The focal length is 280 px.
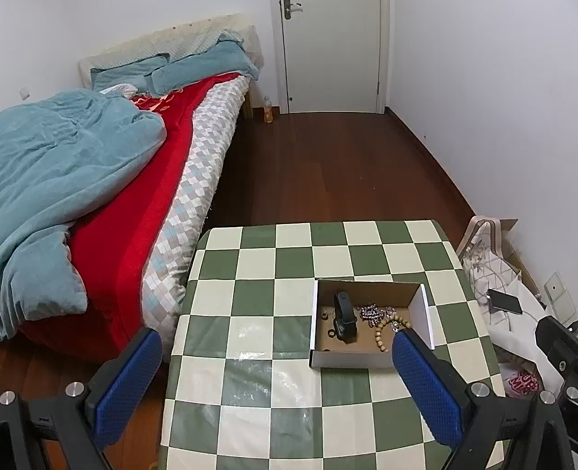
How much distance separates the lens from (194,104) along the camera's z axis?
1.199 meters

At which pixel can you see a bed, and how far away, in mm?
(100, 194), 600 mm

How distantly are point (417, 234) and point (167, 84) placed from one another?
1.780 meters

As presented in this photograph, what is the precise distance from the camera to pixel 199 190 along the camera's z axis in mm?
757

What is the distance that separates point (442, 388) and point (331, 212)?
4.227 feet

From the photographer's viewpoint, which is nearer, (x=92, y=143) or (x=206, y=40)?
(x=92, y=143)

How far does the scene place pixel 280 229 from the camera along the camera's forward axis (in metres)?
0.619

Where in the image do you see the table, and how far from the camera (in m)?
[255, 399], 0.362 m

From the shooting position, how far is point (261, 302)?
48.8 cm

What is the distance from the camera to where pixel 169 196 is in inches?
26.87

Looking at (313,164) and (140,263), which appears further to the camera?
(313,164)

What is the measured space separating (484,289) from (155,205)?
100.3cm

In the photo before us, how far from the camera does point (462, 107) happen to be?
45.48 inches

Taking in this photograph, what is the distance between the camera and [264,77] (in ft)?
6.717

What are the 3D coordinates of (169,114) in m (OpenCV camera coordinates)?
(-0.554, -0.571, 1.146)

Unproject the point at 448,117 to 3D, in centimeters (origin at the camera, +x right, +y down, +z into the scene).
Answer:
(91.5, -67.9, 131.5)

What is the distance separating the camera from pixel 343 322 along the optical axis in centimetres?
40.6

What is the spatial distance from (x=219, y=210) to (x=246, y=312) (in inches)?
38.88

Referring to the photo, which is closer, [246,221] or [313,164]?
[246,221]
